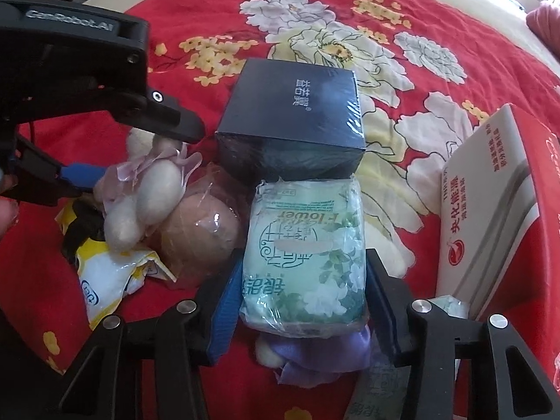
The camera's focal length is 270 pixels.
depth of the pillowy tissue pack at (303, 263)
[A] 37 cm
[B] 20 cm
[C] 10 cm
[C] 10 cm
Teleop here, how wide is the pillowy tissue pack at (303, 263) so I can set the jaws?
[A] 5 cm
[B] 3 cm
[A] 5 cm
